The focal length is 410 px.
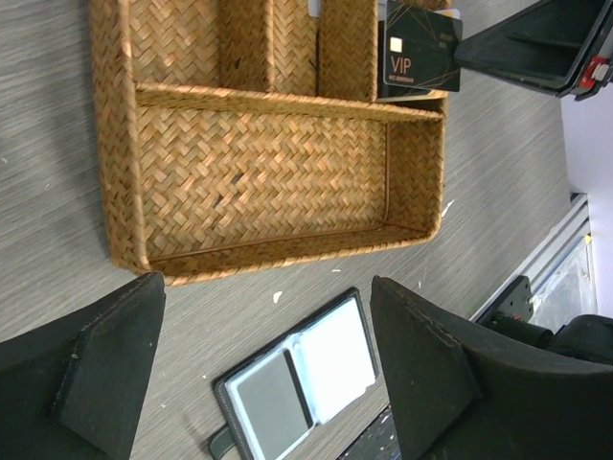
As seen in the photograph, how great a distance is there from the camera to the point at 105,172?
21.8 cm

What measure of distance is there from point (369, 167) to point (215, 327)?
0.196 metres

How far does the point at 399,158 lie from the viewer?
38.6cm

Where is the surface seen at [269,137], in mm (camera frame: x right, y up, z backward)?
(-28, 70, -314)

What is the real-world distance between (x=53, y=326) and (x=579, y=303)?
82.6 cm

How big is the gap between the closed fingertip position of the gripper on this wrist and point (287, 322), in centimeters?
20.9

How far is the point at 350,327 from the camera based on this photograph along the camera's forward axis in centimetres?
38.1

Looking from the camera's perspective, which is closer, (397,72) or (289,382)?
(397,72)

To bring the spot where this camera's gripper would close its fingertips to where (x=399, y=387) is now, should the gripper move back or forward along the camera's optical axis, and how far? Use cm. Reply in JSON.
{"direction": "back", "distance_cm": 3.1}

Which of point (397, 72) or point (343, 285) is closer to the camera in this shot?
point (397, 72)

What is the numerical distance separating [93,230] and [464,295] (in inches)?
16.74

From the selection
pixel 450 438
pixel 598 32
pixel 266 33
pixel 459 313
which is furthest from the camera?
pixel 459 313

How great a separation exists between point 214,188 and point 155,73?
0.274 feet

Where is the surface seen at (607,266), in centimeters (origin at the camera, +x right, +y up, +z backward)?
(49.9, -6.1, -72.4)

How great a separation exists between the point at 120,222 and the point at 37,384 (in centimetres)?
16.0

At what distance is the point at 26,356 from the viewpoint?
7.0 centimetres

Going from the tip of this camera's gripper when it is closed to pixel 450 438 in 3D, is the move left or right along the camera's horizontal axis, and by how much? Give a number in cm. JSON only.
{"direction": "right", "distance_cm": 4.5}

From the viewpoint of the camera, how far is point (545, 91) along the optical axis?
0.314 meters

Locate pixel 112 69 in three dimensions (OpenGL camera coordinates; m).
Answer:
(-0.096, 0.080, -0.197)

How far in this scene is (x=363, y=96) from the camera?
11.65 inches

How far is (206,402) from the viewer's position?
12.19 inches

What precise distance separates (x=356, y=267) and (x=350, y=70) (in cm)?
17.7

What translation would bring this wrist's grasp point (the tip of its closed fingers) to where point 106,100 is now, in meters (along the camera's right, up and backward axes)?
(-0.088, 0.086, -0.057)

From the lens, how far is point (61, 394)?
74 mm

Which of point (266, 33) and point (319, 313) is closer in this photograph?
point (266, 33)

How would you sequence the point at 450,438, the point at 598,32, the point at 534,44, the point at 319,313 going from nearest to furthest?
the point at 450,438 < the point at 598,32 < the point at 534,44 < the point at 319,313

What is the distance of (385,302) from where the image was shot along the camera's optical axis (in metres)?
0.133
